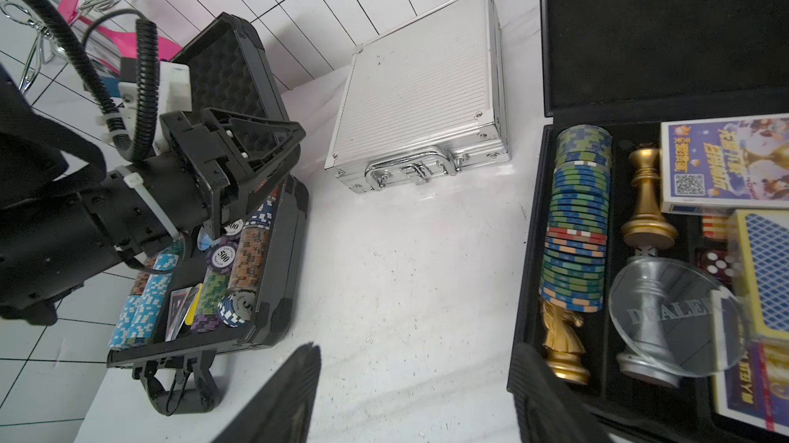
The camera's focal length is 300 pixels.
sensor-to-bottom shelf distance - Bottom shelf not visible.
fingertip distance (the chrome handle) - 259 mm.
